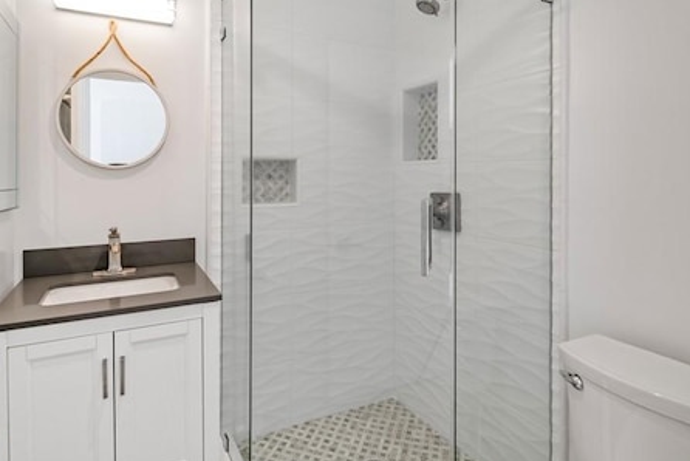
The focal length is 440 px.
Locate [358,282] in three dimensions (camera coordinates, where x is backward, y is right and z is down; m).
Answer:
(-2.05, 0.06, 0.24)

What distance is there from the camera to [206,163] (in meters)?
2.10

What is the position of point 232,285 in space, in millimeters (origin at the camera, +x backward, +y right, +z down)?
(-2013, -517, 249)

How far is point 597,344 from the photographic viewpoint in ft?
4.62

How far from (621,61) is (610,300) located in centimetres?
79

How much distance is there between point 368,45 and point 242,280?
46.5 inches

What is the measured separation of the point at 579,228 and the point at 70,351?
1.74m

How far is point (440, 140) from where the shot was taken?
69.2 inches

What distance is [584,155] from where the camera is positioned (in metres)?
1.56

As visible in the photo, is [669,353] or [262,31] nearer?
[669,353]

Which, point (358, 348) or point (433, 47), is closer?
point (433, 47)

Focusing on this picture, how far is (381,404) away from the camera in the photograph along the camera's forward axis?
2.06 m

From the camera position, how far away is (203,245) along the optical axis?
2119mm

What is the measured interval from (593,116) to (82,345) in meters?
1.83

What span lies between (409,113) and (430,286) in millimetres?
735

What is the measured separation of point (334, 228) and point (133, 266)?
0.93 metres

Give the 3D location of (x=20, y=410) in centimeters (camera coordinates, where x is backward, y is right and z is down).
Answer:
(-128, -95, 53)

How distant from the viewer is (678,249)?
131 centimetres

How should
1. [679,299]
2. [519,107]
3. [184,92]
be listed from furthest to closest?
1. [184,92]
2. [519,107]
3. [679,299]

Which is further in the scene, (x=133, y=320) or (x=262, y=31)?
(x=262, y=31)

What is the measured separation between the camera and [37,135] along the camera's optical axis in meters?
1.77

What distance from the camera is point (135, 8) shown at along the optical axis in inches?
74.2

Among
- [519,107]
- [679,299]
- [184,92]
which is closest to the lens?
[679,299]
